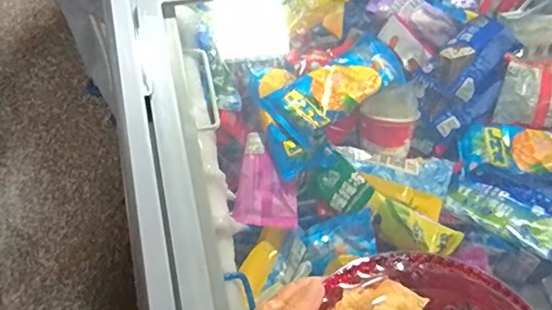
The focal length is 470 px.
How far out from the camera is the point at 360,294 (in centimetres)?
40.8

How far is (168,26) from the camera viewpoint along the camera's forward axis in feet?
1.896

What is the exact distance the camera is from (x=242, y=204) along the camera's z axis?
589 mm

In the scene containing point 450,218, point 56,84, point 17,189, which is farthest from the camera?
point 56,84

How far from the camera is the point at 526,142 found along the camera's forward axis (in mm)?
660

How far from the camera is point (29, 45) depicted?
154.6 centimetres

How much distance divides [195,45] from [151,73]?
108 mm

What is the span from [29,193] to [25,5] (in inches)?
28.07

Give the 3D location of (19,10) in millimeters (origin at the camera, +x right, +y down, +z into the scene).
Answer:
(-909, -511, 1598)

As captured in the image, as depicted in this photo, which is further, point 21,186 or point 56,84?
point 56,84

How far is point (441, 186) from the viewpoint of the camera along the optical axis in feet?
2.044

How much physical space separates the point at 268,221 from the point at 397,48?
318 millimetres

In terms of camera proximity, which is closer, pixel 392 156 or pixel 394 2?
pixel 392 156

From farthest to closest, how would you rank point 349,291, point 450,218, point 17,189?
1. point 17,189
2. point 450,218
3. point 349,291

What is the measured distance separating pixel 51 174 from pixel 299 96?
1.049 m

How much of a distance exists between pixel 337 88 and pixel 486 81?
0.689 feet

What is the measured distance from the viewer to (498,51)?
0.682m

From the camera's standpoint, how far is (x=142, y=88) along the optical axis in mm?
516

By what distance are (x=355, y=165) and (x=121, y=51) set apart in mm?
322

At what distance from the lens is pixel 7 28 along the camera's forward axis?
1572 mm

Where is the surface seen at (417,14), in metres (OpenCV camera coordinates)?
(0.200, -0.202, 0.711)

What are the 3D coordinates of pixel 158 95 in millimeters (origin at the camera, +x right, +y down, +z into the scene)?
(-134, -67, 520)

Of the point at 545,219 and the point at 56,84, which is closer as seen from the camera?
the point at 545,219
